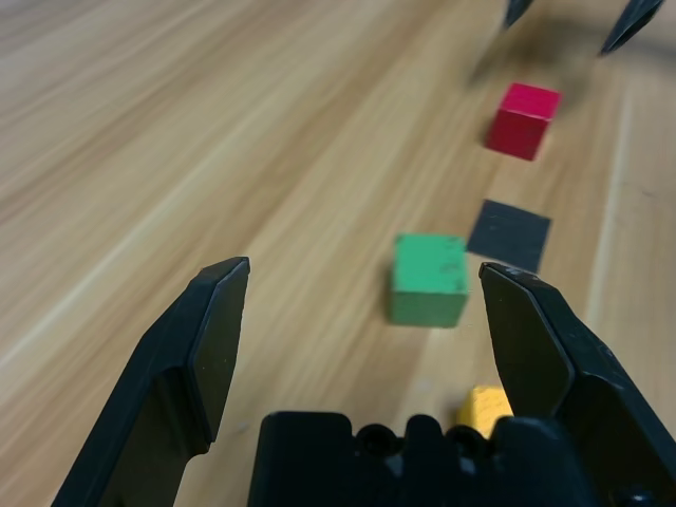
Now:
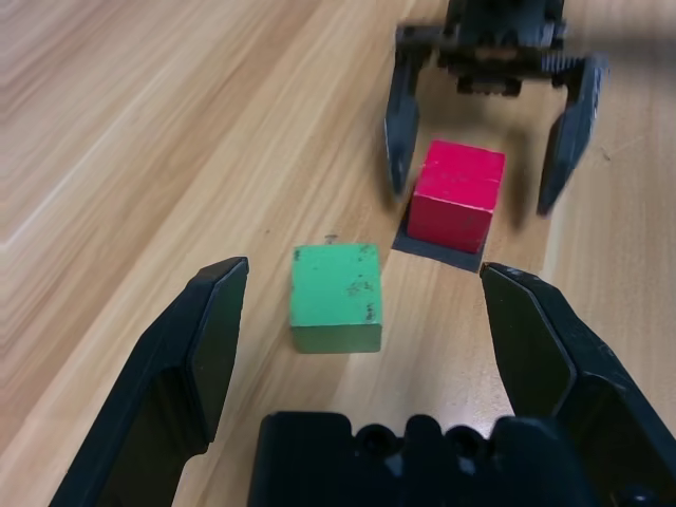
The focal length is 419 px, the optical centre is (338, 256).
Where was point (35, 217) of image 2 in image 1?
[161, 206]
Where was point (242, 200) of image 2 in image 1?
[336, 205]
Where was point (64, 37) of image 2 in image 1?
[180, 72]
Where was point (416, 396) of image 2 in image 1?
[488, 363]
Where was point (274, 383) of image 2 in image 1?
[367, 346]
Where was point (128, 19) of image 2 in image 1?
[233, 61]
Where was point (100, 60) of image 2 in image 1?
[211, 91]
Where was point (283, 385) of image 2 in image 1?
[375, 347]
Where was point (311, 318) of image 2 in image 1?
[411, 286]
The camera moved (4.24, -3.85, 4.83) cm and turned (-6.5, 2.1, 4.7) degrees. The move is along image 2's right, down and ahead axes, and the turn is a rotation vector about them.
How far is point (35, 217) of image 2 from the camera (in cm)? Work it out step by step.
In image 1: (161, 206)
Lens distortion: small
With the camera's turn undone = (161, 206) rotated by (6.5, -2.1, -4.7) degrees = (133, 172)
Disparity in x = 133 - 35 = 98 px
Pixels from centre = 133 - 338 = -205 px
Depth = (focal length × move right - pixels from centre × move ahead) / disparity = (419 × 4.24 - (-205) × 4.83) / 98 = (1776.56 - (-990.15)) / 98 = 2766.71 / 98 = 28.2 cm
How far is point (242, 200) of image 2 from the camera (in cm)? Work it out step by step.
In image 1: (336, 205)
Lens distortion: small
With the camera's turn undone = (336, 205) rotated by (6.5, -2.1, -4.7) degrees = (314, 157)
Disparity in x = 314 - 242 = 72 px
Pixels from centre = 314 - 338 = -24 px
Depth = (focal length × move right - pixels from centre × move ahead) / disparity = (419 × 4.24 - (-24) × 4.83) / 72 = (1776.56 - (-115.92)) / 72 = 1892.48 / 72 = 26.3 cm
